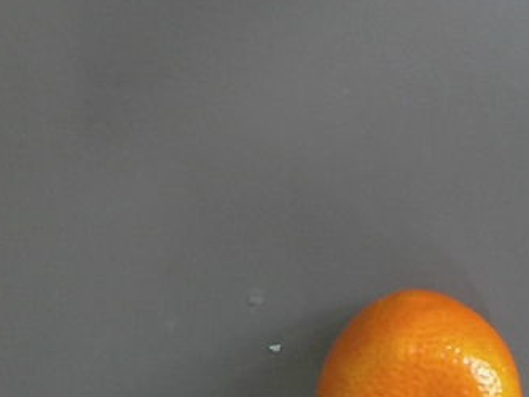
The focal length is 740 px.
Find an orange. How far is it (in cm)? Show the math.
Location: (419, 383)
Endpoints: (319, 384), (520, 384)
Size in the image = 520 − 319 = 201 px
Physical size ≈ 6.7 cm
Depth = focal length × physical size / size in the image = 740 × 6.7 / 201 = 24.7 cm
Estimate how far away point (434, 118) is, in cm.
29.9
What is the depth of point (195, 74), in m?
0.304
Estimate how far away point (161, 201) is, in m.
0.299
